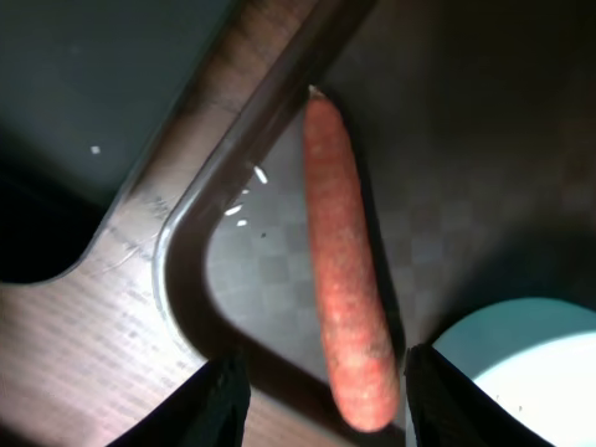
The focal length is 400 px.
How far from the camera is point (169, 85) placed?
14.4 centimetres

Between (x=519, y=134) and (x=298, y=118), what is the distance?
0.276 feet

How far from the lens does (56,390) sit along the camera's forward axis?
0.183 metres

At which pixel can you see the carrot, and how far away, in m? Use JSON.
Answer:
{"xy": [345, 260], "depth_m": 0.139}

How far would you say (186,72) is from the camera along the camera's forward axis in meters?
0.142

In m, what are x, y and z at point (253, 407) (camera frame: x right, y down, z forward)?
(-0.020, 0.086, 0.188)

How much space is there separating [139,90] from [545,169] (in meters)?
0.155

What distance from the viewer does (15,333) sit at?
17.5 centimetres

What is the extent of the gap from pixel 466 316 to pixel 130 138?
0.501ft

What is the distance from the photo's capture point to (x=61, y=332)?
0.573 ft

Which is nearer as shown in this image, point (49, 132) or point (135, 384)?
point (49, 132)

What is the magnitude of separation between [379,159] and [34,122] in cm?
12.4

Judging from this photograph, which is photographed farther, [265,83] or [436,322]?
[436,322]

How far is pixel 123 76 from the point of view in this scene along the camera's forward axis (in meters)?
0.143

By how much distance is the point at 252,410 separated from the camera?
0.618ft

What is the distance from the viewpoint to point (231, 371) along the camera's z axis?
0.083 m

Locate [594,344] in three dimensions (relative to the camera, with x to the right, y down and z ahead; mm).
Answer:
(98, 40, 126)

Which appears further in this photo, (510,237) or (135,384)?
(135,384)
